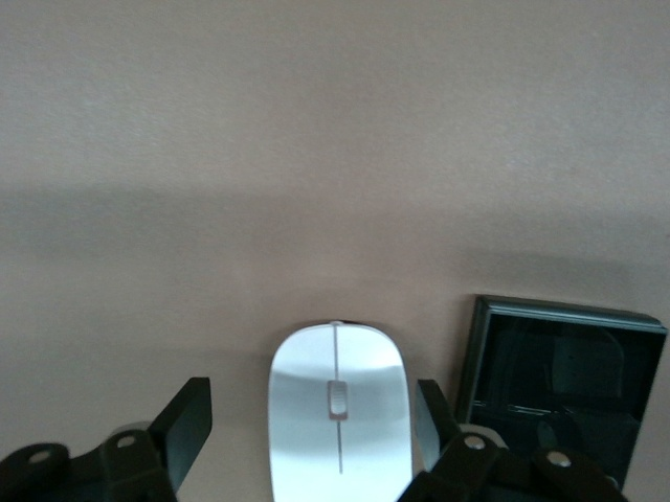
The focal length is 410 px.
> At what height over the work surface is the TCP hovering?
The tips are 17 millimeters up.
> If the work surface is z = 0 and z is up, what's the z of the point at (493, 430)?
Its height is 15 millimeters.
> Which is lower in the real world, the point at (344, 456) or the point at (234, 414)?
The point at (234, 414) is lower.
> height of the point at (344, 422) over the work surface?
It's 22 millimeters up.
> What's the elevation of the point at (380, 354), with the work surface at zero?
It's 16 millimeters up.
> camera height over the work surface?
The camera is at 169 millimeters.
